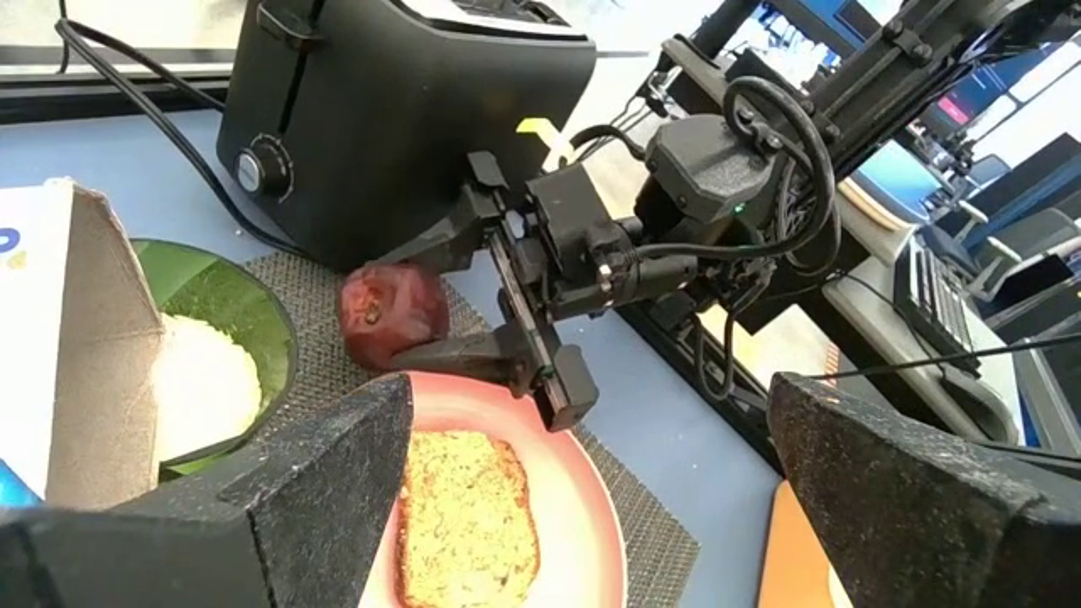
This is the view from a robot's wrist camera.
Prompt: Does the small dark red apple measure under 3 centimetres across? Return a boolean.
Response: false

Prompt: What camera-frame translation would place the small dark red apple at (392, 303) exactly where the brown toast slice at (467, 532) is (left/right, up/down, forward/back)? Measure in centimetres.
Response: right by 4.0, down by 12.5 and back by 0.1

